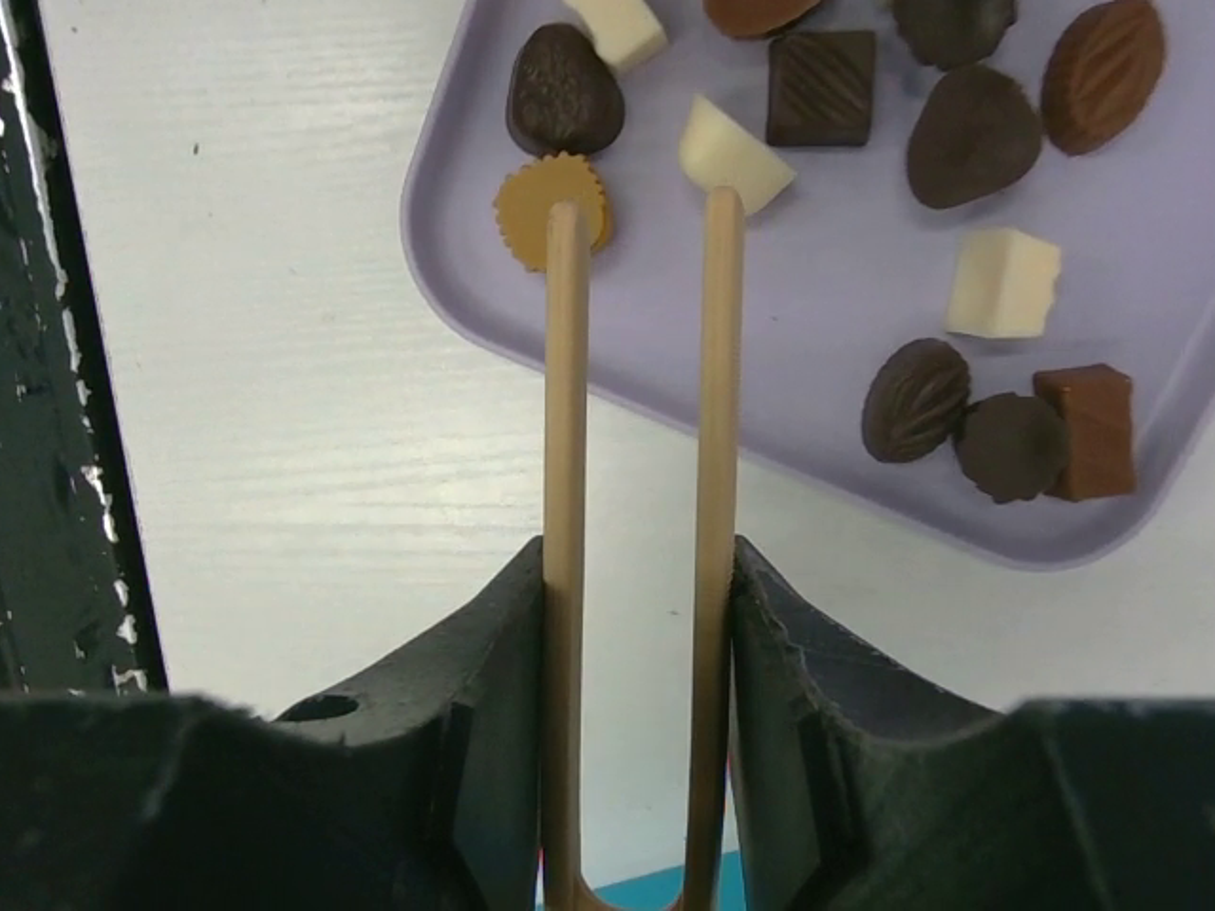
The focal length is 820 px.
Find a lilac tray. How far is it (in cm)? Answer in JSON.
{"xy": [1179, 213], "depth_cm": 21.9}
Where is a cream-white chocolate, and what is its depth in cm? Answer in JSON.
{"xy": [726, 160], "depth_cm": 19.7}
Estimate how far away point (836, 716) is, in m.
0.067
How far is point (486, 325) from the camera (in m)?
0.228
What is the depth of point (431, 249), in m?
0.222
